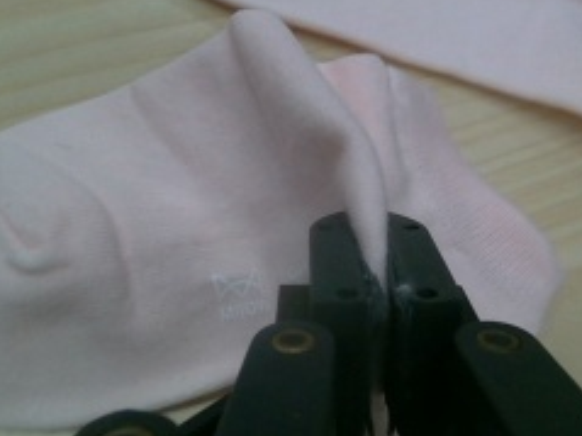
[request] I'd like the distance from the camera to the point at column 522, row 52. Report lengths in mm.
[reply] 162 mm.
[request] I'd like the distance from the camera to the point at column 93, row 237. Report lengths in mm.
[reply] 99 mm.
[request] I'd like the distance from the camera to the point at column 220, row 261. Report lengths in mm.
[reply] 104 mm.
[request] I'd like the distance from the camera to the point at column 69, row 203. Report lengths in mm.
[reply] 102 mm.
[request] I'd like the distance from the camera to the point at column 157, row 327. Report lengths in mm.
[reply] 98 mm.
[request] I'd like the distance from the camera to the point at column 354, row 159. Report lengths in mm.
[reply] 102 mm.
[request] Determine the distance from the point at column 181, row 140 to the point at column 93, row 237. Report lengths in mm.
[reply] 32 mm.
[request] Estimate how far the point at column 157, row 327 lies from the point at column 354, row 159 in the physical scene. Report lengths in mm.
[reply] 49 mm.
